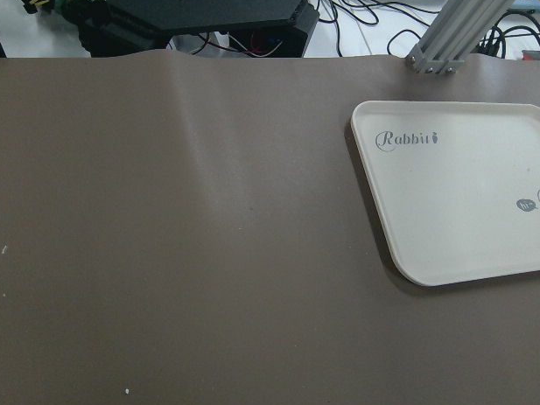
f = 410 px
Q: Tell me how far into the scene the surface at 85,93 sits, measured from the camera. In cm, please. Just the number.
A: 40.3
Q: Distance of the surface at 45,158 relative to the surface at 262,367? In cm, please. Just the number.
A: 26.1
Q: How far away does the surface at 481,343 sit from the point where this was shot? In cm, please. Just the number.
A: 38.4
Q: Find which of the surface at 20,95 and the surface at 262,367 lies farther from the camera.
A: surface at 20,95
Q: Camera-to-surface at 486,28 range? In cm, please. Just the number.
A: 48.7
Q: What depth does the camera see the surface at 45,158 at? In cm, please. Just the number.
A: 36.3
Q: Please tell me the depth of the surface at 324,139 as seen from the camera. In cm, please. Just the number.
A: 44.9
